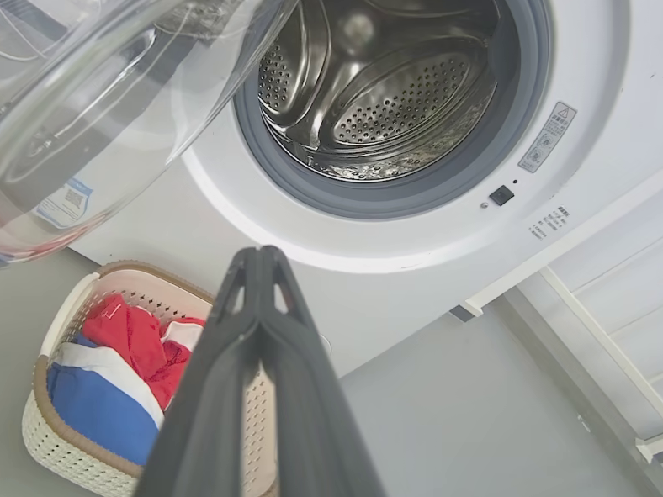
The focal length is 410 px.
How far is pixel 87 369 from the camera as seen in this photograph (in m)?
0.41

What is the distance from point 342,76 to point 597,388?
176.0 cm

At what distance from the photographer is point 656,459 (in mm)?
1764

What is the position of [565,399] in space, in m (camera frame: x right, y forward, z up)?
(0.857, 1.642, -0.558)

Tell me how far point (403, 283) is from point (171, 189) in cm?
35.1

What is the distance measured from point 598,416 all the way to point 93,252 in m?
1.92

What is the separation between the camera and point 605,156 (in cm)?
49.9

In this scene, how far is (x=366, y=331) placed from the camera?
0.69 m

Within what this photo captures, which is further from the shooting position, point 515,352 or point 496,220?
point 515,352

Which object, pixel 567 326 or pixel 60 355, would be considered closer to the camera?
pixel 60 355

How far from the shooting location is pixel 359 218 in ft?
1.87

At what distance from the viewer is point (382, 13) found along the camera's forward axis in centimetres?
75.2

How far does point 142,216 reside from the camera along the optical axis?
1.780ft

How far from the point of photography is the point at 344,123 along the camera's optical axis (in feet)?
2.90

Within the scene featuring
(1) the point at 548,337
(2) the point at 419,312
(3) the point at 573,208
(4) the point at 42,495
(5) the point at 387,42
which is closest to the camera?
(4) the point at 42,495

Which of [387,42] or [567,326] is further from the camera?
[567,326]

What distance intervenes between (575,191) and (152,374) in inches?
22.09

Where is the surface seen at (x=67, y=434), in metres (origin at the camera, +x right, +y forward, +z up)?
(-0.228, 0.334, -0.162)

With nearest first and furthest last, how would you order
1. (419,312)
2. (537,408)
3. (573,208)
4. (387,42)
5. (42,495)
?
(42,495) < (573,208) < (419,312) < (387,42) < (537,408)

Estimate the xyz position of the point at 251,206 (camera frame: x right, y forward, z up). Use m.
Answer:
(-0.109, 0.551, 0.057)

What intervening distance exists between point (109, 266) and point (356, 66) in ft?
1.98

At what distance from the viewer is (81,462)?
35.9 centimetres

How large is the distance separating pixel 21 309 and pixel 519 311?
1.84m
